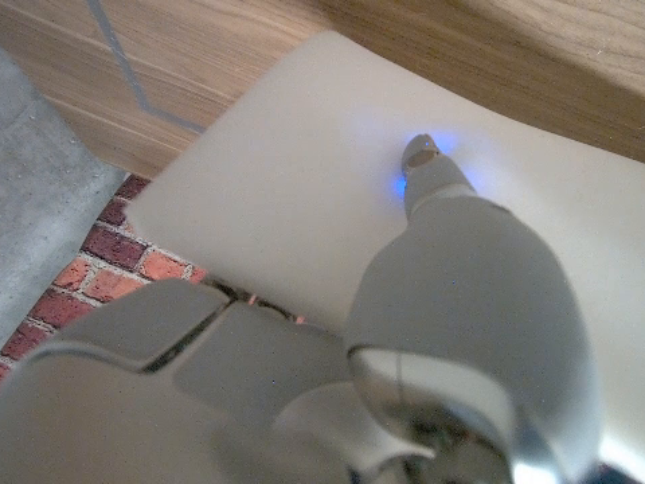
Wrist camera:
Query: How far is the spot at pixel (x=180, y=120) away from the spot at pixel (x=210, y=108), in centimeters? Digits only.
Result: 7.8
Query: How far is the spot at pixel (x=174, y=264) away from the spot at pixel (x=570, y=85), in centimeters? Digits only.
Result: 70.5
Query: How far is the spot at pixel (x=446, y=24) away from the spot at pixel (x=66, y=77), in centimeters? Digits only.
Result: 56.9
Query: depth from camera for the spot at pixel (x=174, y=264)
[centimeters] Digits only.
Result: 67.3
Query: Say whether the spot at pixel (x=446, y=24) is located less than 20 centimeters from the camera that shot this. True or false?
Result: false
